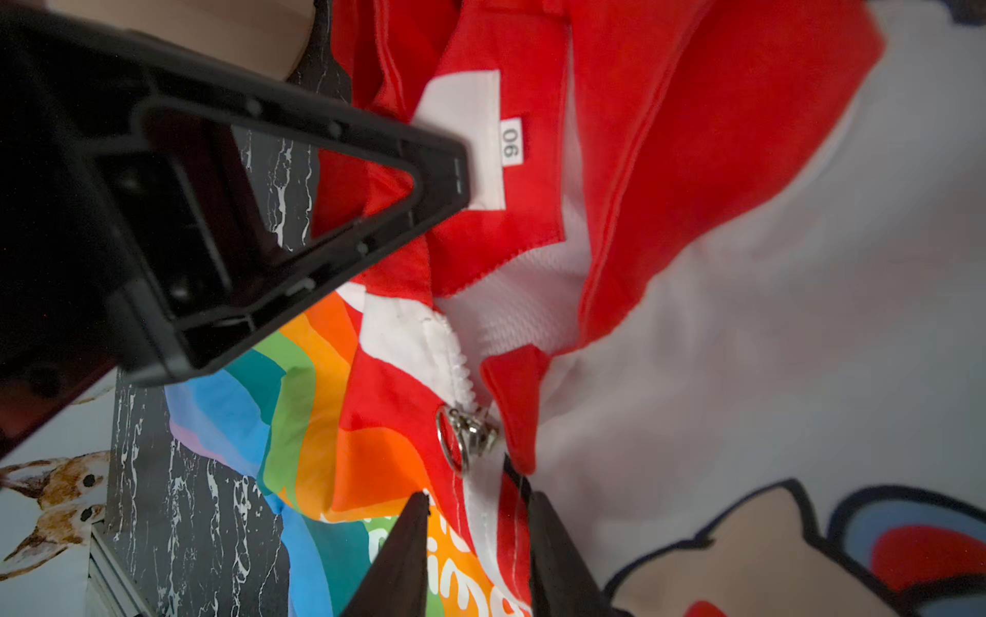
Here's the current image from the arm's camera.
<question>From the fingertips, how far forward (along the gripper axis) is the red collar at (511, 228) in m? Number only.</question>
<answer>0.032</answer>
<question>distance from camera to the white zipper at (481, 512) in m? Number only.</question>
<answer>0.101</answer>
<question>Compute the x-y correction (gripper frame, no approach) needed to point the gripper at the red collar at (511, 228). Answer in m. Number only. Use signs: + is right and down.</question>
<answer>[0.008, -0.065]</answer>
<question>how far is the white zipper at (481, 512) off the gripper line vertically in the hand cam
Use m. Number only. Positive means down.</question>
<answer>0.006</answer>
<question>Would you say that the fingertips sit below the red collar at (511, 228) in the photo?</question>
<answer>yes</answer>
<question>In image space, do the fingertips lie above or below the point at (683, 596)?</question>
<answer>above</answer>
